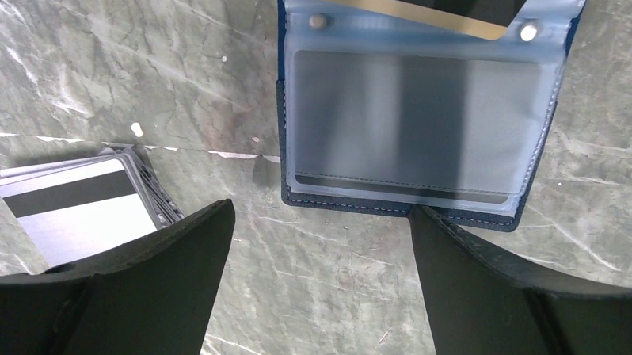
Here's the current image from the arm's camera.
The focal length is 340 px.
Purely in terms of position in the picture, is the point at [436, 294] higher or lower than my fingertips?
lower

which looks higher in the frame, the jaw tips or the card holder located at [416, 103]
the card holder located at [416, 103]

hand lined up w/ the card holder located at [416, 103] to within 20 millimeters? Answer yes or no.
no

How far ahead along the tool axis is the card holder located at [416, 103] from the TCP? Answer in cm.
1.6 centimeters

